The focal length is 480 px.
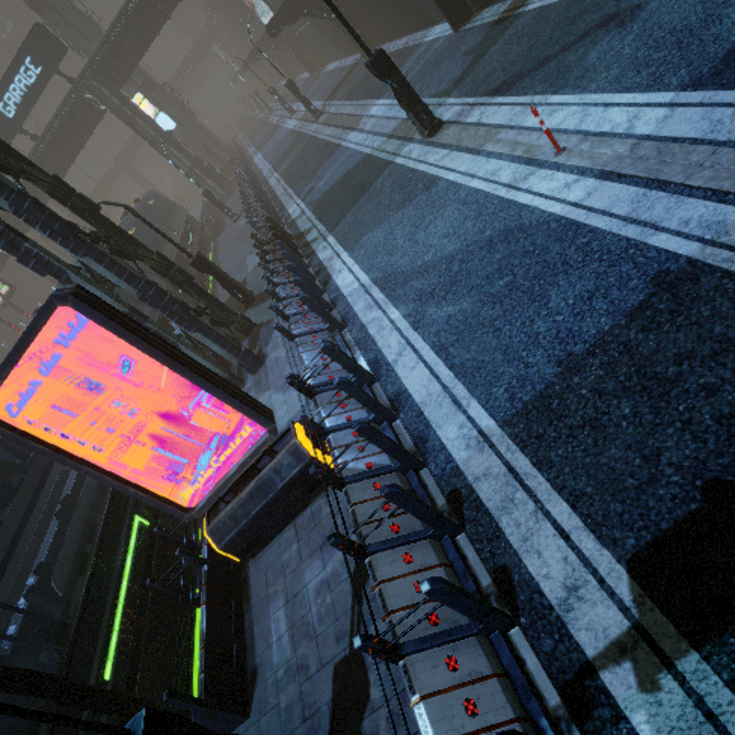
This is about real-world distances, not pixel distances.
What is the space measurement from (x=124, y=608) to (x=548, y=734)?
6.50 m

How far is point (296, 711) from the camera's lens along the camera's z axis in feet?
19.0

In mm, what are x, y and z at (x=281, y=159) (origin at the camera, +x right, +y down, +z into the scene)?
(-5463, -12908, 30426)

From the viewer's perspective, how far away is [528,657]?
14.4 ft

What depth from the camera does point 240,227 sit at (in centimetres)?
2772

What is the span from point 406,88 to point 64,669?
1401 centimetres

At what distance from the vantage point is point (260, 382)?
12.6 m

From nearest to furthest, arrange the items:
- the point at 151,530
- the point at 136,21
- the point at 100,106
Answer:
1. the point at 151,530
2. the point at 136,21
3. the point at 100,106

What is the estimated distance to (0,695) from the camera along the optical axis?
5295mm

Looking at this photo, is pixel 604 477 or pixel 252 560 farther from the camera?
pixel 252 560

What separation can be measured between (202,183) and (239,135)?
3847 centimetres

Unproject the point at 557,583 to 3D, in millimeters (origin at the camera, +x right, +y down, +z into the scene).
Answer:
(1786, 2056, 4637)

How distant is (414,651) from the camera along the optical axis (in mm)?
4386

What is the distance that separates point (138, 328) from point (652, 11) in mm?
10401

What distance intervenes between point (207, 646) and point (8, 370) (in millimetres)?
4690

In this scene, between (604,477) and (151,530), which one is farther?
(151,530)

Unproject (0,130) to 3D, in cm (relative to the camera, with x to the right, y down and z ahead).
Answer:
(-2383, -1533, 3032)

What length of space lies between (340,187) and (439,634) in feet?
51.7

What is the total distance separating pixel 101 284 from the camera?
1211cm

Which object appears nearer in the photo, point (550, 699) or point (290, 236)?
point (550, 699)

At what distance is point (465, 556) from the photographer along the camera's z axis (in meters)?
5.43

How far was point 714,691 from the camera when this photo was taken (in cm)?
351

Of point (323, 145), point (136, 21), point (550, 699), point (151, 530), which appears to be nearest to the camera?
point (550, 699)
